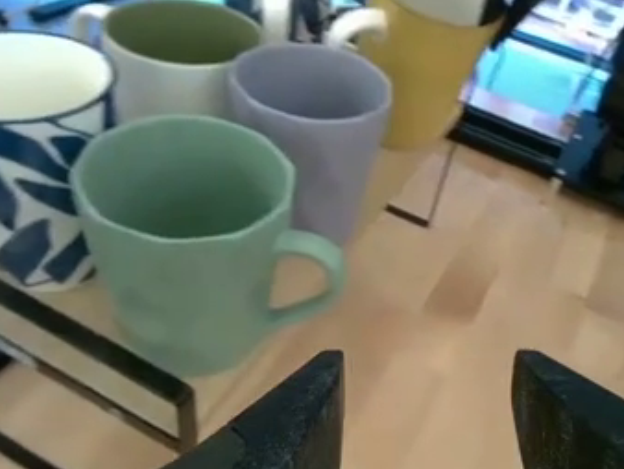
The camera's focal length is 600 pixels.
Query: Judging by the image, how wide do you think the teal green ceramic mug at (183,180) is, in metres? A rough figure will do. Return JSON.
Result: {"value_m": 0.09}
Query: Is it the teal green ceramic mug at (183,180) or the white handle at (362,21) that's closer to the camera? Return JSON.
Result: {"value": "teal green ceramic mug"}
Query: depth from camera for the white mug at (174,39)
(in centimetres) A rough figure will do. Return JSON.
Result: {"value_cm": 38}
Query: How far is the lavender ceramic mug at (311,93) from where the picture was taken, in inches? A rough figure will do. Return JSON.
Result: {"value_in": 14}
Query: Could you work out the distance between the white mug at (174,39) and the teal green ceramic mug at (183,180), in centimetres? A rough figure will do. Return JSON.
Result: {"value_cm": 15}
